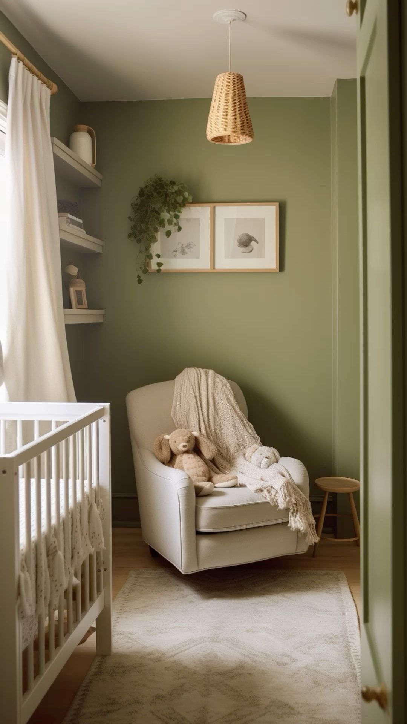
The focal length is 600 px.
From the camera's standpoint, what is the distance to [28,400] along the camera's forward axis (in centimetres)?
253

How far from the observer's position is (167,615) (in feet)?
8.23

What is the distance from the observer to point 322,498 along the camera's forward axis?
12.0ft

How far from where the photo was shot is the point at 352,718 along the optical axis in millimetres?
1818

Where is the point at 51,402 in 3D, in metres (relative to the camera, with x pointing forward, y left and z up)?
(2.30, 0.58, -0.16)

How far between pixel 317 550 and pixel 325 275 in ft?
5.16

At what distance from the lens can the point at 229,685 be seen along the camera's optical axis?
201cm

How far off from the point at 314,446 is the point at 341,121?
1872mm

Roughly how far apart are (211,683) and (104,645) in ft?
1.42

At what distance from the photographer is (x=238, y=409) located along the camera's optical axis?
131 inches

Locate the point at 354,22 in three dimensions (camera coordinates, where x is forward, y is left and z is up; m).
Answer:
(2.59, -0.65, 1.46)

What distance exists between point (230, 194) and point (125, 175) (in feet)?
2.13

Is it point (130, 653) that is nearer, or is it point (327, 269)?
point (130, 653)

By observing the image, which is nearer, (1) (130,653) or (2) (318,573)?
(1) (130,653)

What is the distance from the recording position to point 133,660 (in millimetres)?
2166

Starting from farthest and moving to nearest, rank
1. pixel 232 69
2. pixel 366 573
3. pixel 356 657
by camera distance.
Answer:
pixel 232 69 > pixel 356 657 > pixel 366 573

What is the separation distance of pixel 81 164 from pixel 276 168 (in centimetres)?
114

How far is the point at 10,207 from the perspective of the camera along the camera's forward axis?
8.14 feet

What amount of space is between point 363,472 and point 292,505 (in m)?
1.77

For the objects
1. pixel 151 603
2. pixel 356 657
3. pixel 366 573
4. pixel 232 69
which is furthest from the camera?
pixel 232 69

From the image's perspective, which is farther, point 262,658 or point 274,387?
point 274,387

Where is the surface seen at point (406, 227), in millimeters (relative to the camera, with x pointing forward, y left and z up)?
(689, -232, 154)

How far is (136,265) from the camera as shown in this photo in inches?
144
